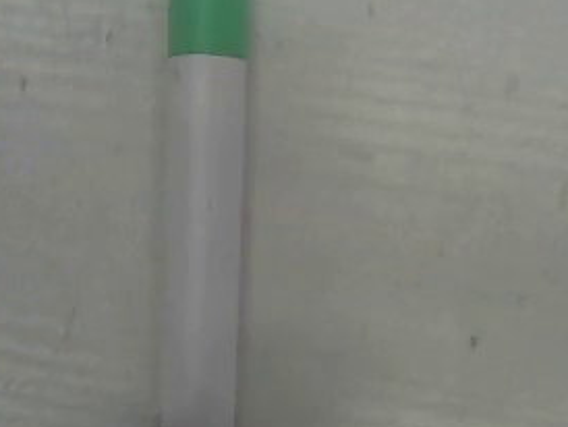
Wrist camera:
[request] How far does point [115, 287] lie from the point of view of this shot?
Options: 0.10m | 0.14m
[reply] 0.14m
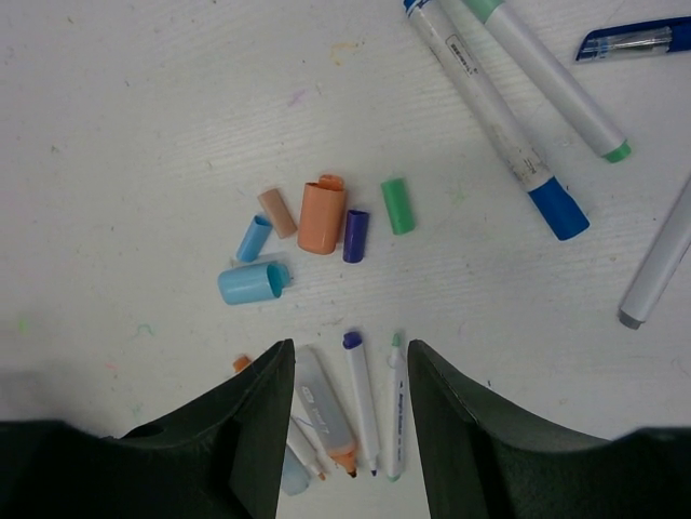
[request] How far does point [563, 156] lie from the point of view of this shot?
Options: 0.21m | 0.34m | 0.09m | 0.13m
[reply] 0.21m
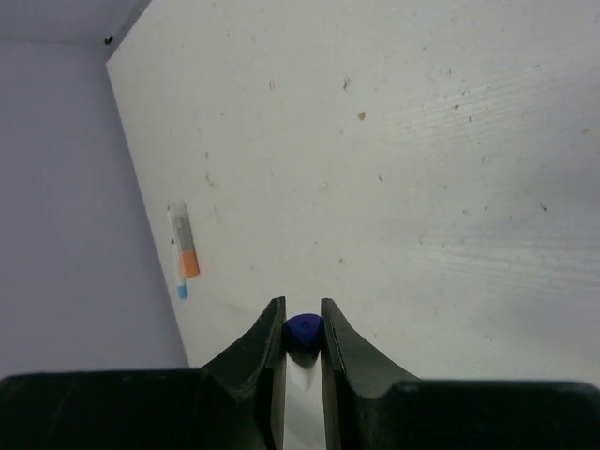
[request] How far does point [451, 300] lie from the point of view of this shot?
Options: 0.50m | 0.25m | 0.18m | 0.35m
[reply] 0.25m
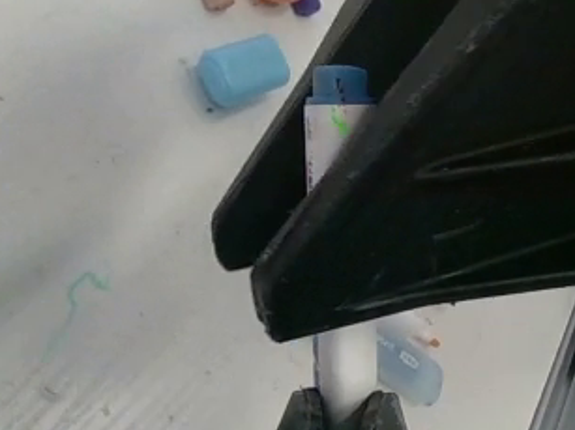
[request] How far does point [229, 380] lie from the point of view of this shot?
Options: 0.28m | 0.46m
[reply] 0.28m
